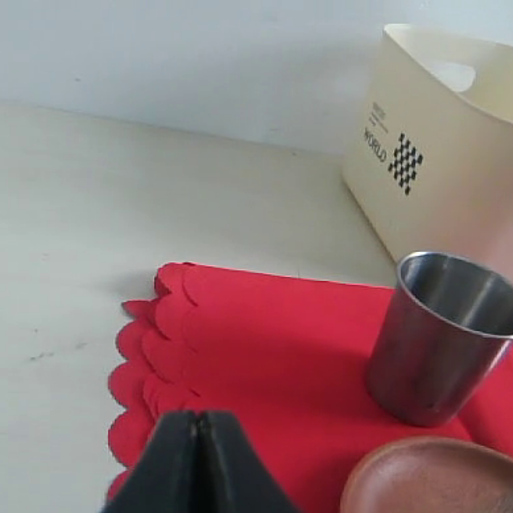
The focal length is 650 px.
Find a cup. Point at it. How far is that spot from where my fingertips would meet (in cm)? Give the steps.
Where the fingertips would meet: at (204, 458), depth ≈ 12.0 cm
Cup: at (447, 335), depth ≈ 32.9 cm
Ahead = object depth - fingertip depth = 32.9 - 12.0 = 20.9 cm
Right of the fingertips ≈ 12.6 cm
Down from the fingertips ≈ -0.7 cm
Total distance = √(ahead² + right² + down²) = √(20.9² + 12.6² + (-0.7)²) = 24.4 cm
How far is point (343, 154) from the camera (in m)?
0.68
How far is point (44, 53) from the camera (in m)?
0.60
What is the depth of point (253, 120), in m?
0.65
